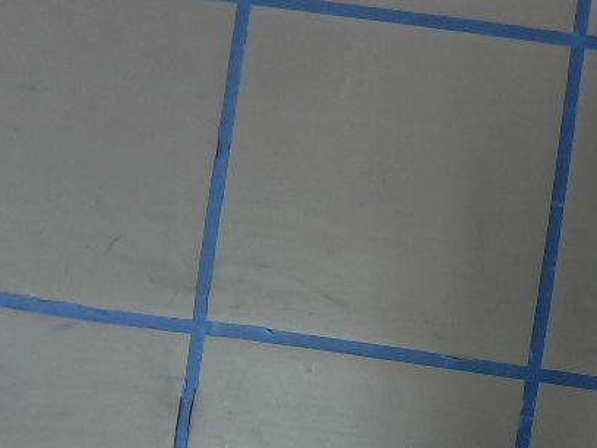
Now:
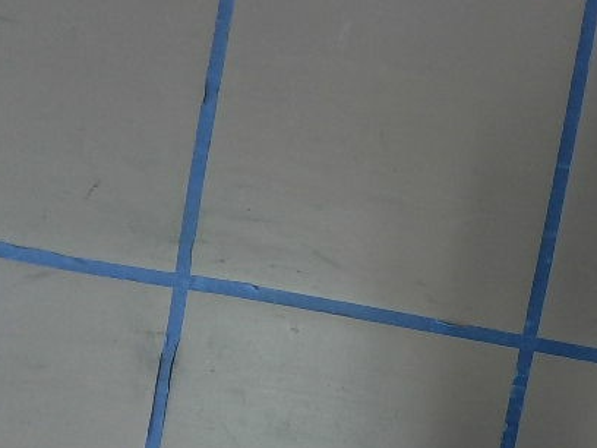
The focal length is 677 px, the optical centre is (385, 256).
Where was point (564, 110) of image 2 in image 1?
[554, 152]
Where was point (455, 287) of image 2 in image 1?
[460, 323]
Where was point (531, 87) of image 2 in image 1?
[523, 131]
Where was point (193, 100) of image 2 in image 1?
[206, 156]
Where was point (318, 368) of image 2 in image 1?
[331, 406]
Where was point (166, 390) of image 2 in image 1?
[185, 433]
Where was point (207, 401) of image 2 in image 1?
[225, 443]
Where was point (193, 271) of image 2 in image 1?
[210, 317]
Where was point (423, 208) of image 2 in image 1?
[426, 249]
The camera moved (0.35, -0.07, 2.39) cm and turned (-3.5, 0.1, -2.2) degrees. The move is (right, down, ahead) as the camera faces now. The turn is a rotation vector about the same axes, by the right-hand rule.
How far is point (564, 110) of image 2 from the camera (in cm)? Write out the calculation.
Same point in image 1: (554, 152)
Lens distortion: small
With the camera's turn undone = (554, 152) rotated by (3.5, -0.1, 2.2) degrees = (559, 116)
Parallax in y = 116 - 110 = 6 px, too small to triangulate
Depth ≈ 45.0 cm
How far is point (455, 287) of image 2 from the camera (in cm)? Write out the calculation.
Same point in image 1: (460, 323)
Lens distortion: small
With the camera's turn undone = (460, 323) rotated by (3.5, -0.1, 2.2) degrees = (457, 284)
Parallax in y = 284 - 287 = -3 px, too small to triangulate
Depth ≈ 45.8 cm
